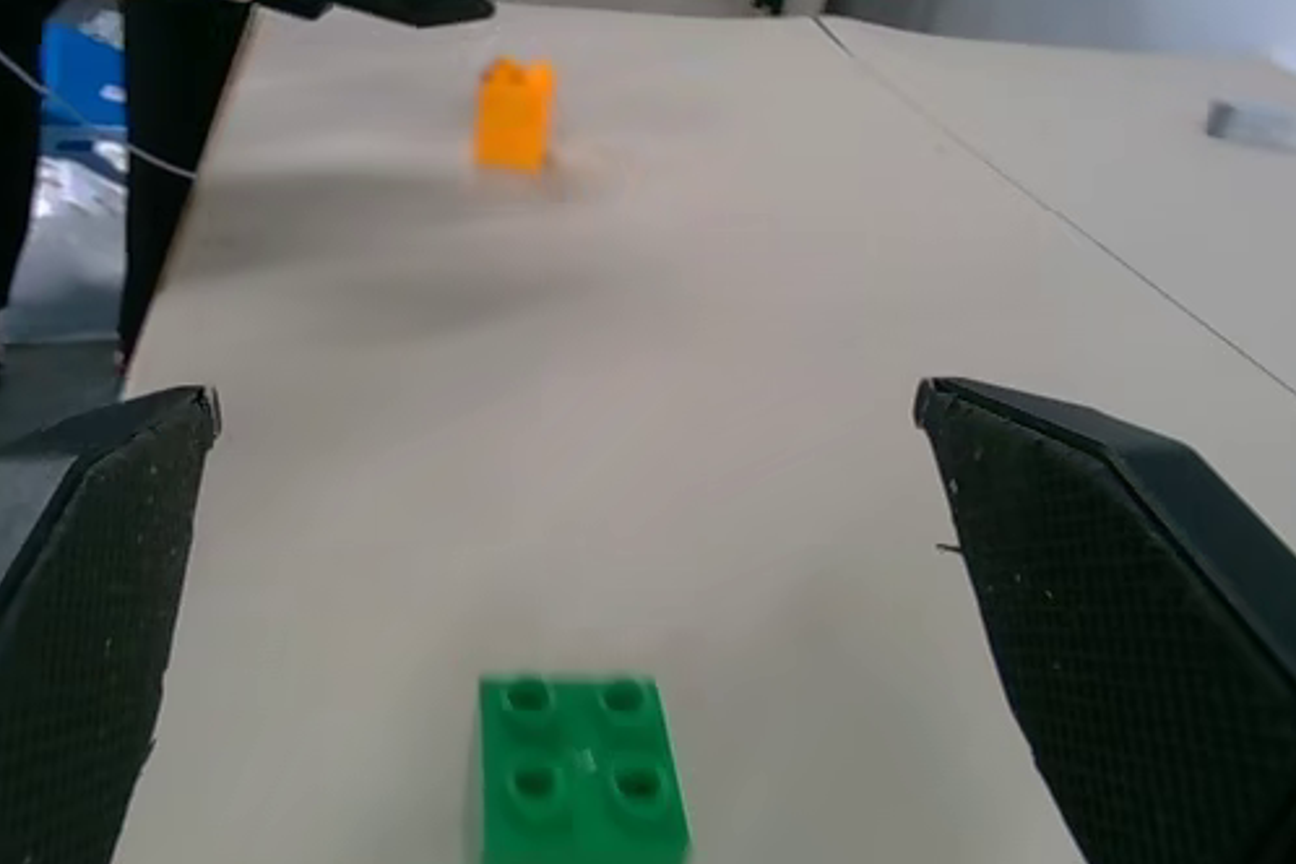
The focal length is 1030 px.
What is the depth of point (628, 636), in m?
0.238
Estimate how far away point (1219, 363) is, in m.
0.376
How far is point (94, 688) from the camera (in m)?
0.071
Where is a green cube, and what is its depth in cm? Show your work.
Position in the image: (584, 805)
Opposite edges: (479, 816), (685, 821)
Size in the image = sqrt((685 - 479)^2 + (821 - 816)^2) = 206 px
True size: about 3.1 cm
Depth = focal length * true size / size in the image = 1030 * 3.1 / 206 = 15.5 cm
